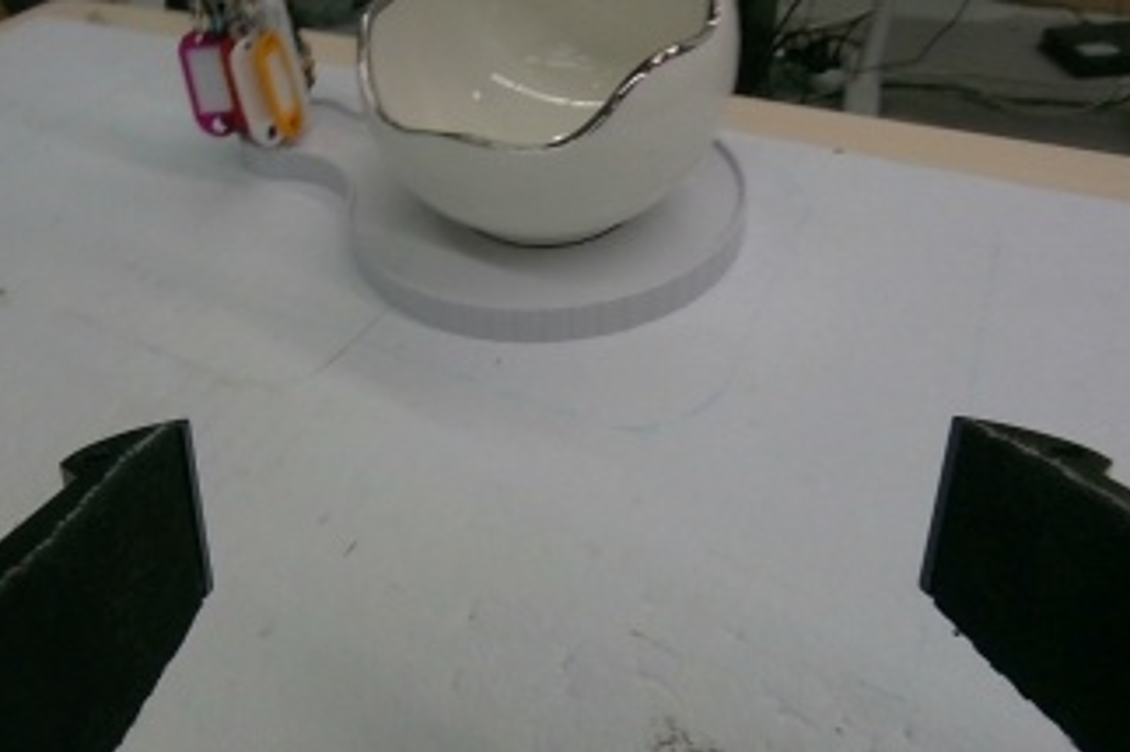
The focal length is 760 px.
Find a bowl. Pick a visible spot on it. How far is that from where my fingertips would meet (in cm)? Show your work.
Where the fingertips would meet: pixel (542, 463), depth ≈ 11.2 cm
Bowl: pixel (540, 99), depth ≈ 31.9 cm
Ahead = object depth − fingertip depth = 31.9 − 11.2 = 20.7 cm
Right of the fingertips ≈ 1.6 cm
Down from the fingertips ≈ -14.1 cm
Distance = √(ahead² + right² + down²) = √(20.7² + 1.6² + (-14.1)²) = 25.1 cm
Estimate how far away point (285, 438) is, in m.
0.255
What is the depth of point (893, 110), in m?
1.630
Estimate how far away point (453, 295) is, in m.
0.279
